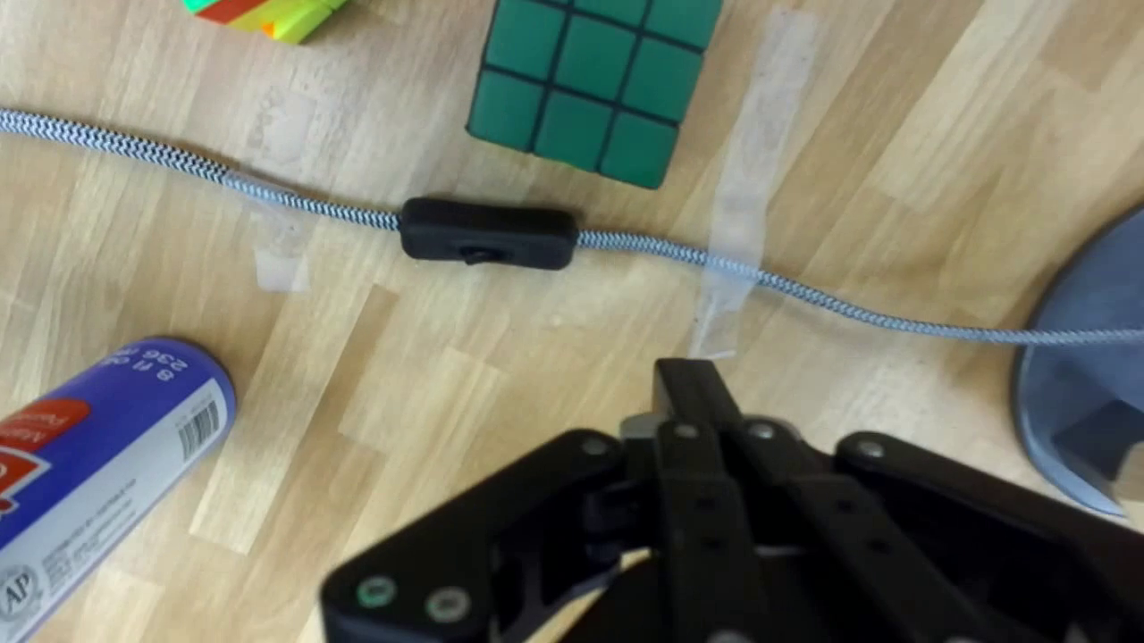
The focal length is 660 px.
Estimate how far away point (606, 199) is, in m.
0.234
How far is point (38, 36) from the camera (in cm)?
21.1
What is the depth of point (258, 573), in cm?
28.0
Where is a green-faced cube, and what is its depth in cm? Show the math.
Location: (590, 80)
Endpoints: (489, 36), (690, 96)
Size in the image = √((690 − 489)² + (96 − 36)²) = 210 px
True size ≈ 5.3 cm
Distance = focal length × true size ÷ size in the image = 660 × 5.3 ÷ 210 = 16.7 cm
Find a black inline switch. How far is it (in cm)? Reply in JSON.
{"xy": [487, 234], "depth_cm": 21.6}
